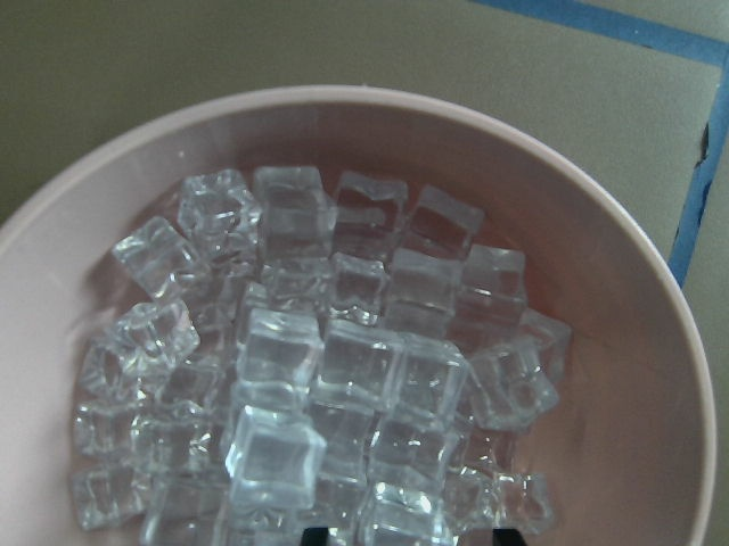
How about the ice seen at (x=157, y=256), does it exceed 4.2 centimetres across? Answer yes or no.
no

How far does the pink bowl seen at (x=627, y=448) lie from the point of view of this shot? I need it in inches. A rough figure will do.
7

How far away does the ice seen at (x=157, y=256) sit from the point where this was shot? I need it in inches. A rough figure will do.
6

